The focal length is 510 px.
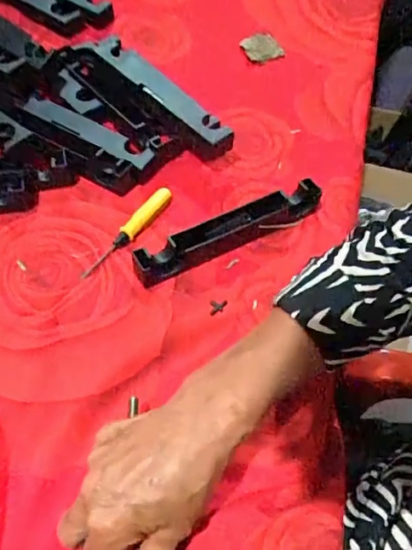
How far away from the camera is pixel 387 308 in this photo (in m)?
0.313

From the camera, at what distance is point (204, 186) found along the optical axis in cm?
53.6

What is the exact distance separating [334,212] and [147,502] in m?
0.365

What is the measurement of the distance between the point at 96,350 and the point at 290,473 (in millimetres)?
177

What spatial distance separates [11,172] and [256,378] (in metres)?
0.335

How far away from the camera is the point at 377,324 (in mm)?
315

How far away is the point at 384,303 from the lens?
1.022ft

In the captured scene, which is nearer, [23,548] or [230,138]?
[23,548]

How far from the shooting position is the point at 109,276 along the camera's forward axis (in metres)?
0.458

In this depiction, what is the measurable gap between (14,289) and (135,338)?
11.8cm

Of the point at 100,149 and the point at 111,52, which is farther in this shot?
the point at 111,52

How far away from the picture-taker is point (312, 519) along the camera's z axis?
342 millimetres

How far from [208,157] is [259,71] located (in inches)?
8.88

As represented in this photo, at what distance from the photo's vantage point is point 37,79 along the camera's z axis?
561 millimetres

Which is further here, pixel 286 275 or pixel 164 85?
pixel 164 85

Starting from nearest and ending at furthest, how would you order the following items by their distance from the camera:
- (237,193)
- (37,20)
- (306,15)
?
(237,193) < (37,20) < (306,15)

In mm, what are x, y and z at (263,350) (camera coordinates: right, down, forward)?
(35, 45, 304)

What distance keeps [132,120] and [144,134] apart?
0.070ft

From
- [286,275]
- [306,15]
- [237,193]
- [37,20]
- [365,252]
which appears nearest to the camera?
[365,252]

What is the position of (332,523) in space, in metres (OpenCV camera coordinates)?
(0.088, 0.172, 0.341)

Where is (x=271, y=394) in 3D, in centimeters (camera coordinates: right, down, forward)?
(3.8, 6.9, 28.8)

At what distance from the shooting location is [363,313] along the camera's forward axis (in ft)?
1.017

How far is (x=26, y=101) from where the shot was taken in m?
0.550
